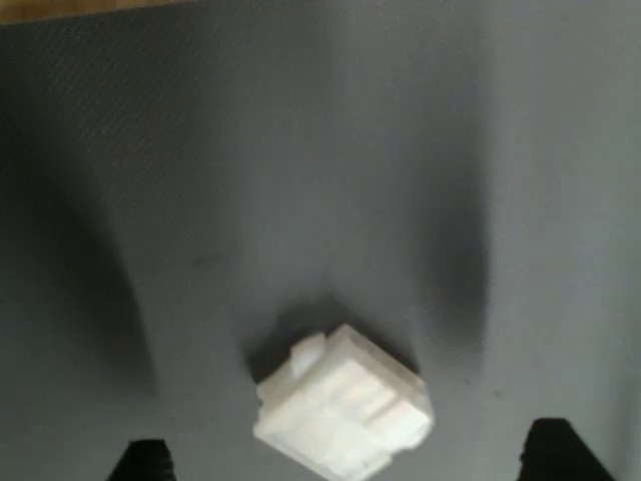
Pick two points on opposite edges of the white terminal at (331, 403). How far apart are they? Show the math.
Physical size ~ 2.8 cm
Endpoints: (281, 366), (399, 452)
Apparent size = sqrt((399 - 281)**2 + (452 - 366)**2) = 146 px
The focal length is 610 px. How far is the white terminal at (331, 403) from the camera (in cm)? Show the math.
Depth = focal length * physical size / apparent size = 610 * 2.8 / 146 = 11.7 cm
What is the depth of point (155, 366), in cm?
11.7
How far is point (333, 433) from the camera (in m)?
0.114
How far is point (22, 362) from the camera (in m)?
0.114
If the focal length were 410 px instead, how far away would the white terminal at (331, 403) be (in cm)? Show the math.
Depth = focal length * physical size / apparent size = 410 * 2.8 / 146 = 7.9 cm
